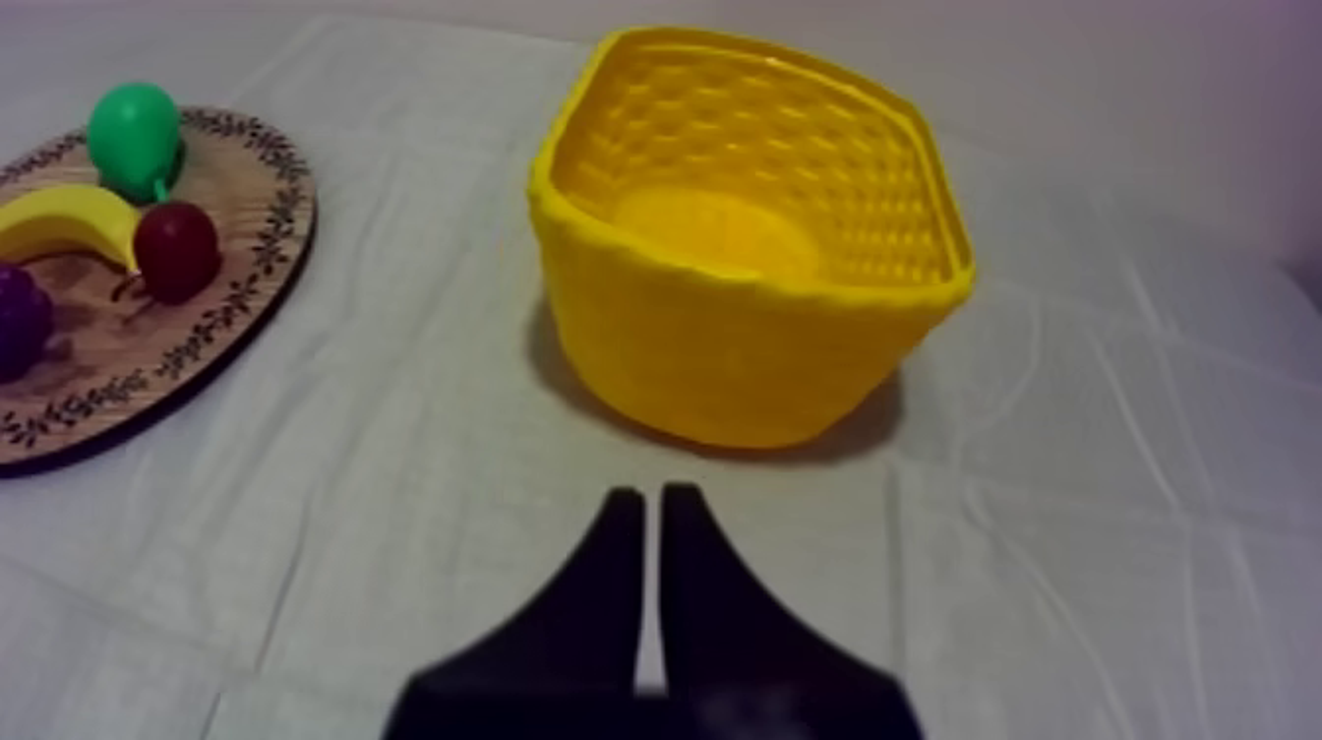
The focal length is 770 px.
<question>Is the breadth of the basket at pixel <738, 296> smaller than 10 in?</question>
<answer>yes</answer>
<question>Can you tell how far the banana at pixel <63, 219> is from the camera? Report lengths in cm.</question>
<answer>31.7 cm</answer>
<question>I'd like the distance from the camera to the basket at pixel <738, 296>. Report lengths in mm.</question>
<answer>253 mm</answer>
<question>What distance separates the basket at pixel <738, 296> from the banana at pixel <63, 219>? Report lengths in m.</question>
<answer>0.374 m</answer>
